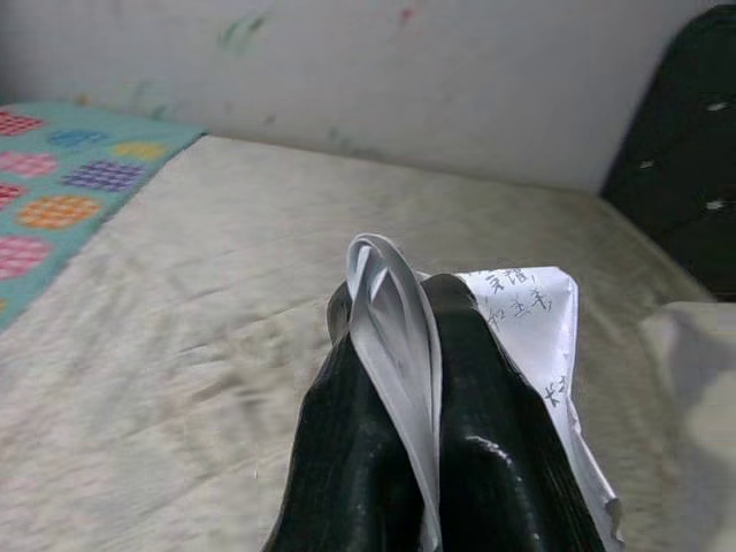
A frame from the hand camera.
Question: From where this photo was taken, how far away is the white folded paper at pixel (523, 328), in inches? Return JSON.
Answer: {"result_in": 4.3}

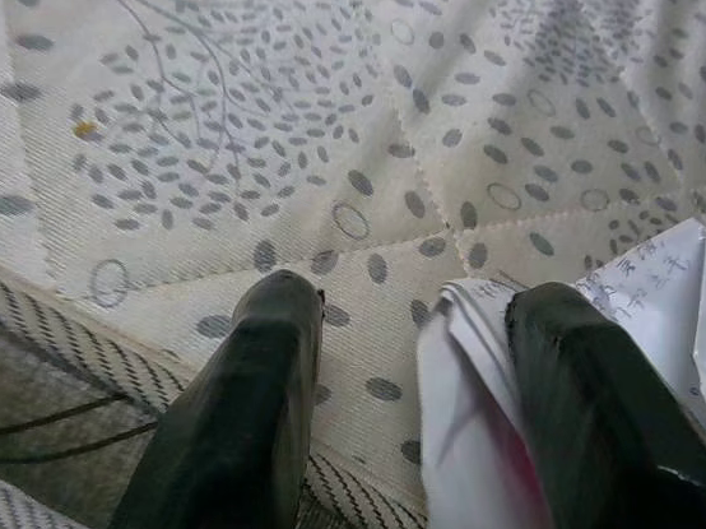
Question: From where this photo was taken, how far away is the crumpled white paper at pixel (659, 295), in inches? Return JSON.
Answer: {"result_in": 5.0}

